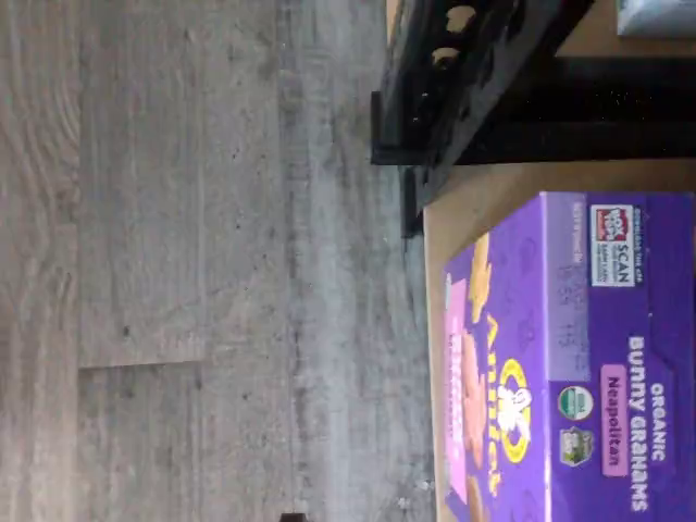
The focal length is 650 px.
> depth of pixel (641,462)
Approx. 18.9 cm
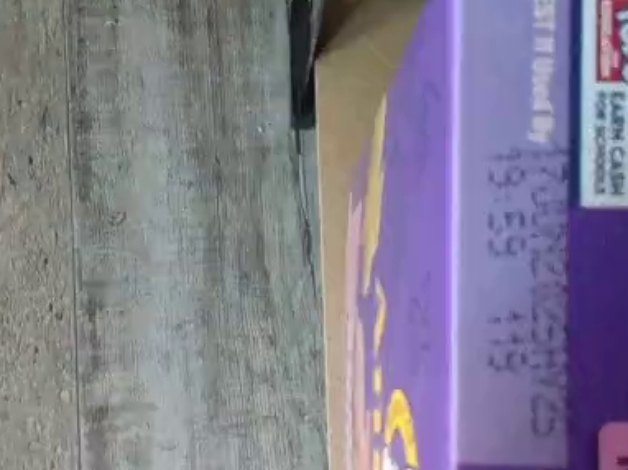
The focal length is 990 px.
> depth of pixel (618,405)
Approx. 10.5 cm
